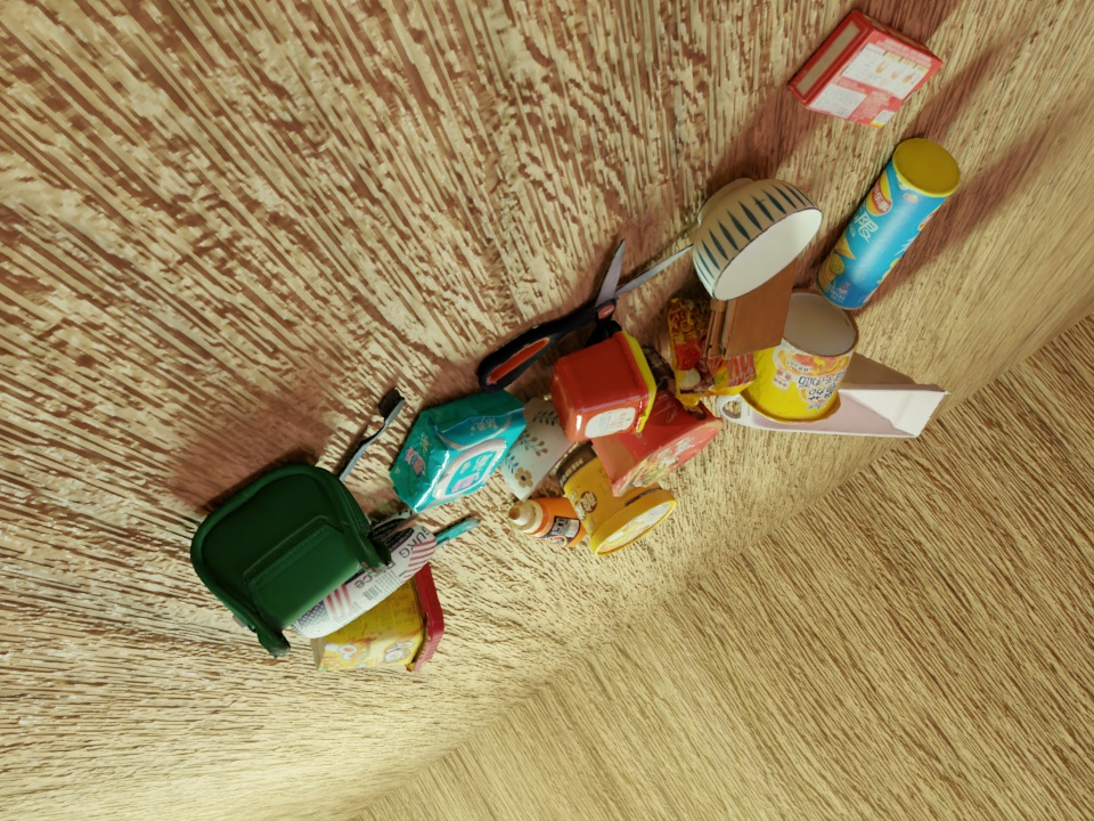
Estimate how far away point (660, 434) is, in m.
1.05
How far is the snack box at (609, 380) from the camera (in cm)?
94.5
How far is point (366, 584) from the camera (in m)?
1.00
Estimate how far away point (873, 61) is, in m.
0.82
